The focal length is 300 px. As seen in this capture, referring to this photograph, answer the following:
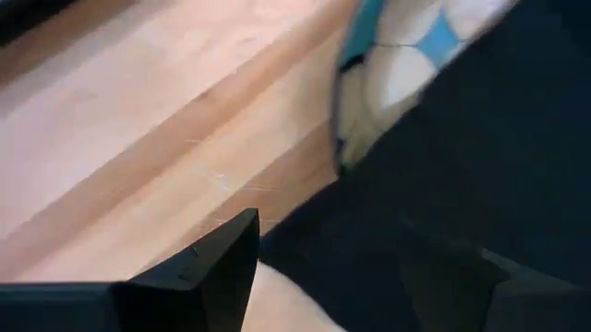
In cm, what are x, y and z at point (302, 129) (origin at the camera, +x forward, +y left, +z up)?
(15.4, -0.2, 2.0)

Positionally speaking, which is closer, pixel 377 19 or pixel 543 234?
pixel 377 19

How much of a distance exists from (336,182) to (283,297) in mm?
67

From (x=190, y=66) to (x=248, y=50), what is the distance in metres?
0.028

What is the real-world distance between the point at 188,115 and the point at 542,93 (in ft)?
0.678

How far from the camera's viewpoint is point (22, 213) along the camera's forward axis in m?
0.127

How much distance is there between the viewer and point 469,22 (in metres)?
0.164

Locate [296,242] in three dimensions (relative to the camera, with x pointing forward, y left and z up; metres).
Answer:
(0.155, 0.001, -0.038)

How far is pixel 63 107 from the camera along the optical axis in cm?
12.6

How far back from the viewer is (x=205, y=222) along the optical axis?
14.5 cm

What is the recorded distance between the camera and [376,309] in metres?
0.166

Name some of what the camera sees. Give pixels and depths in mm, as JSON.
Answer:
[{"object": "patterned plate", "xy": [397, 64], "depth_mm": 153}]

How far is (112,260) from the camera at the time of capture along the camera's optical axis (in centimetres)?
13.6

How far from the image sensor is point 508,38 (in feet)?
0.564

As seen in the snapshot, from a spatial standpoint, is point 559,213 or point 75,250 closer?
point 75,250

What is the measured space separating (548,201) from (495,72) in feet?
0.301

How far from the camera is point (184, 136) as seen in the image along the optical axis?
139 mm

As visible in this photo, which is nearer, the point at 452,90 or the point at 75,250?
the point at 75,250
